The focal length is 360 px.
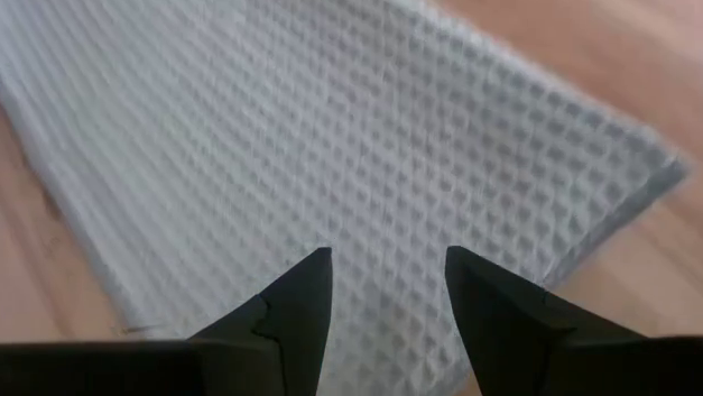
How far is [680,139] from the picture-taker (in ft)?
0.39

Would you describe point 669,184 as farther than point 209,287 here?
No

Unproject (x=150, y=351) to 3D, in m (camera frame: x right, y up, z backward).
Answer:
(-0.019, -0.015, -0.035)

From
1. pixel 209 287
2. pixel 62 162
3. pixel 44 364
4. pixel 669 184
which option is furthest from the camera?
pixel 62 162

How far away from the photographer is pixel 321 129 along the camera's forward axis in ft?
0.52

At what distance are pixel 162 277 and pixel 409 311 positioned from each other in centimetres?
10.7

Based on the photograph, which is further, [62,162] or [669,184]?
[62,162]

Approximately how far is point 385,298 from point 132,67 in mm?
177

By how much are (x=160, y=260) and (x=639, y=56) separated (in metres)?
0.21

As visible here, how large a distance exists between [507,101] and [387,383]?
0.11m

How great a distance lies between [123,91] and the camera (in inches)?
7.56

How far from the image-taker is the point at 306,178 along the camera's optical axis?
15.3cm

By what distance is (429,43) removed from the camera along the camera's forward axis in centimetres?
15.2

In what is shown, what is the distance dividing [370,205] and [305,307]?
7.4 cm

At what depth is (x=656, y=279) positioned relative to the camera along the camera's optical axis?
111mm

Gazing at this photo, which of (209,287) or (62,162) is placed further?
(62,162)

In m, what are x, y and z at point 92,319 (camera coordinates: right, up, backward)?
(-0.114, -0.054, -0.162)

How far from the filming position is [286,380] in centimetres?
6.1

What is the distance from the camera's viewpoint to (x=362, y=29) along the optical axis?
16.2 cm

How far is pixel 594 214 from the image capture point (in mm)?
120

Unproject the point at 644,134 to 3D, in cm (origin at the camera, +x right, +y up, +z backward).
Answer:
(10.0, 2.2, -12.2)

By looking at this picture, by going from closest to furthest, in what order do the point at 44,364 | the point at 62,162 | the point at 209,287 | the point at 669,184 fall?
the point at 44,364 < the point at 669,184 < the point at 209,287 < the point at 62,162

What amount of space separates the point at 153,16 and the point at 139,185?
0.10 meters
